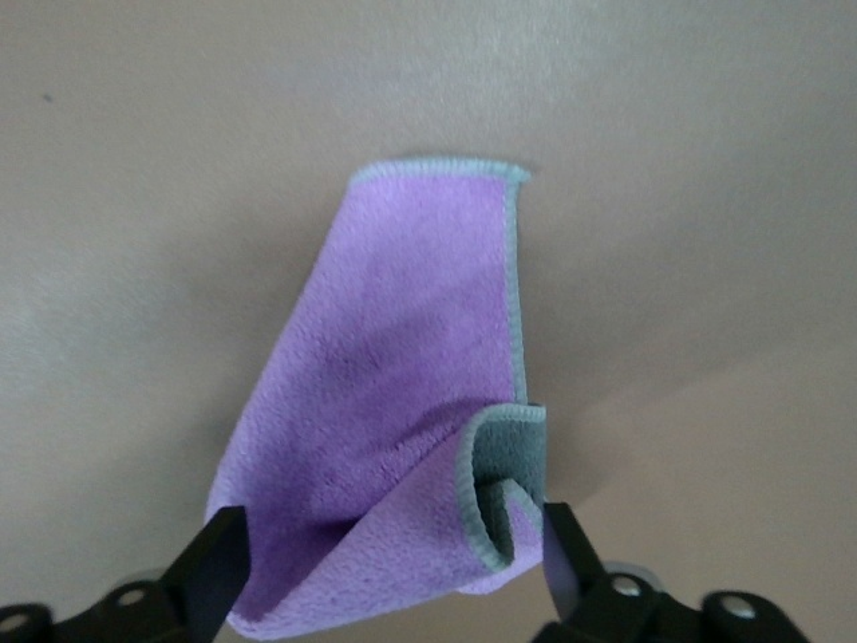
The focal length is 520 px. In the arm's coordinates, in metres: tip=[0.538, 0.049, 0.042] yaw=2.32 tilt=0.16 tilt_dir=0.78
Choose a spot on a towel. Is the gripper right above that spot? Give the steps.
Towel: pixel (382, 462)
Going straight down, the gripper lands at: (397, 512)
Error right in the picture ≈ -0.006 m
Error up in the picture ≈ 0.002 m
Picture right, in the arm's axes = (cos(yaw), sin(yaw)) = (cos(2.32), sin(2.32)) = (-0.681, 0.732)
Picture up, in the arm's axes = (-sin(yaw), cos(yaw)) = (-0.732, -0.681)
Move = error right × picture right + error up × picture up = -0.006 × (-0.681, 0.732) + 0.002 × (-0.732, -0.681) = (0.003, -0.006) m
Target = tip + move = (0.538, 0.049) + (0.003, -0.006) = (0.541, 0.043) m
Distance to move = √(0.003² + (-0.006)²) = 0.007 m
Lined up (within 0.02 m)? 0.007 < 0.02, so yes
